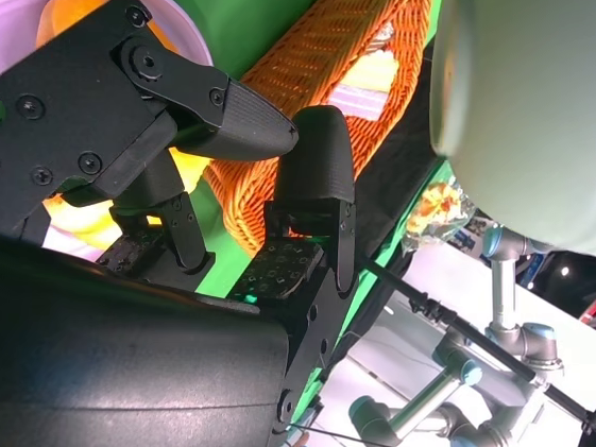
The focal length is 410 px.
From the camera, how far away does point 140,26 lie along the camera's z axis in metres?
0.078

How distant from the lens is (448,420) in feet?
5.191

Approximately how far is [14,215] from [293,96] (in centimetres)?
28.5

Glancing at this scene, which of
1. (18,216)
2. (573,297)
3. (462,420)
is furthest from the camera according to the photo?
(573,297)

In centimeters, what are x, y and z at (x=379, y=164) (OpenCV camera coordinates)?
(19.8, -14.4, 100.2)

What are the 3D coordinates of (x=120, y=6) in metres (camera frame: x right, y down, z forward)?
(-0.033, -0.040, 0.076)

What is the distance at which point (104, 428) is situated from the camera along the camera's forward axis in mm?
52

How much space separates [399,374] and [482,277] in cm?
61.1

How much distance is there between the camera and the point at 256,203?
43.1cm

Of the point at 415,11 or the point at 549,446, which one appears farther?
the point at 549,446

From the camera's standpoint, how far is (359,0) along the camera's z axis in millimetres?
343

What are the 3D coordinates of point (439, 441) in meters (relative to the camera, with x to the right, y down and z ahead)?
(0.568, 0.877, 1.639)

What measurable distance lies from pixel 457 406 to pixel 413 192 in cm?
111.6

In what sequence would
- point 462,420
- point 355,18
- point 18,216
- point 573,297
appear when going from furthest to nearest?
point 573,297 → point 462,420 → point 355,18 → point 18,216

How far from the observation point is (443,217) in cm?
104.2

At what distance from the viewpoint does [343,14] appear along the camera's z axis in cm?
34.8

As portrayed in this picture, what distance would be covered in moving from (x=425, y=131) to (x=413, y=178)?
12.7 centimetres

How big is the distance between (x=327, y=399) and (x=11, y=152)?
199.0cm

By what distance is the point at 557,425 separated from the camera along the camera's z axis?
1.649 meters

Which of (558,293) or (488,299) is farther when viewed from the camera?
(558,293)

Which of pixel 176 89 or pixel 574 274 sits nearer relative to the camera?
pixel 176 89

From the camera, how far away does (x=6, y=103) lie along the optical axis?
2.41 inches

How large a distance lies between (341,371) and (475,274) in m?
0.789
